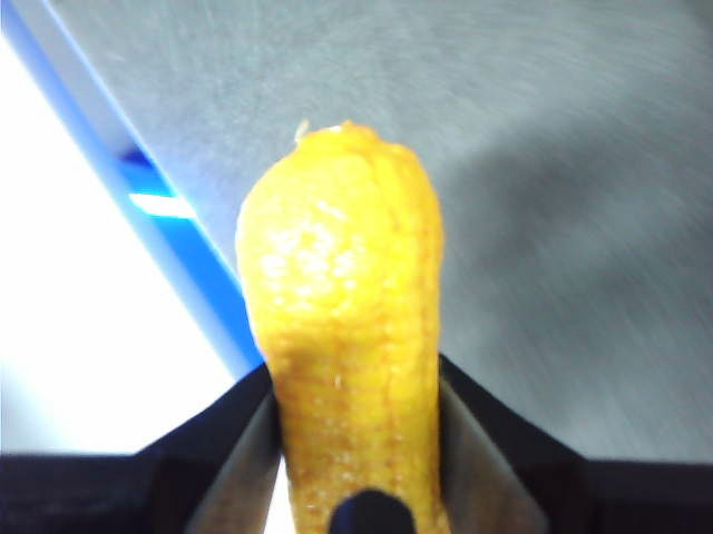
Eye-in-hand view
<question>How much extra depth does the point at [8, 316] have over the point at [417, 416]?</question>
<answer>14 cm behind.</answer>
<question>Depth reading at the point at [686, 204]?</question>
<answer>The depth is 20 cm.</answer>
<question>Judging from the image, how far is the point at [686, 204] from the point at [668, 220]?</question>
<answer>Straight line: 1 cm.</answer>
